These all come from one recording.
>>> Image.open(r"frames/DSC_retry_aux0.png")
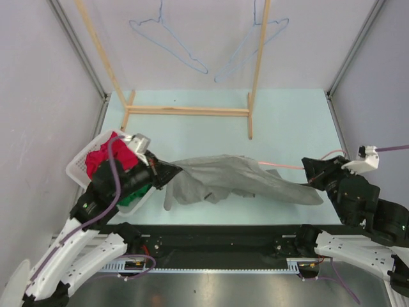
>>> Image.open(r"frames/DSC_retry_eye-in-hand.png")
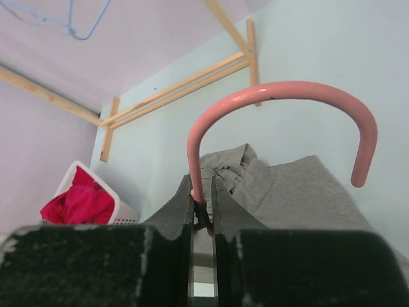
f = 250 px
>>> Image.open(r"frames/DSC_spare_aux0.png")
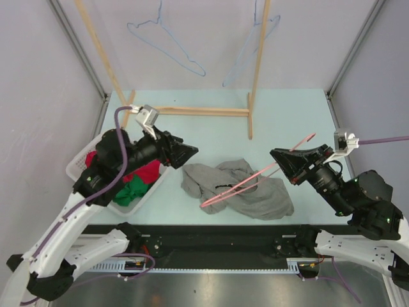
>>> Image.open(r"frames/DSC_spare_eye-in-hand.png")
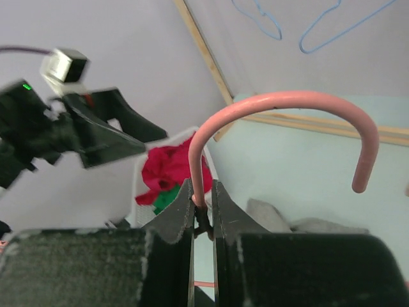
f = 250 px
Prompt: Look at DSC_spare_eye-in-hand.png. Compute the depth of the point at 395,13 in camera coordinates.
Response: about 0.552 metres

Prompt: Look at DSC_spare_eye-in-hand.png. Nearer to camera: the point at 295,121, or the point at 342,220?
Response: the point at 342,220

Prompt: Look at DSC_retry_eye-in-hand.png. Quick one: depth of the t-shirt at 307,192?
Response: about 0.420 metres

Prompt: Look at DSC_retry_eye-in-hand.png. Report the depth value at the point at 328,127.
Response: about 0.454 metres

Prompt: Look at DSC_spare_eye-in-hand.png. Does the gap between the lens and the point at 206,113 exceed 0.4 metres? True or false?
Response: true

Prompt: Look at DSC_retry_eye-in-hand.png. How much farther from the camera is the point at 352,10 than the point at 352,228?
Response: about 0.151 metres

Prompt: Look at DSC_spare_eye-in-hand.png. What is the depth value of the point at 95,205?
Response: about 0.882 metres

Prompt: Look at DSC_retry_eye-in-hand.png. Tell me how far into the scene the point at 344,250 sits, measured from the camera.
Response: about 0.033 metres

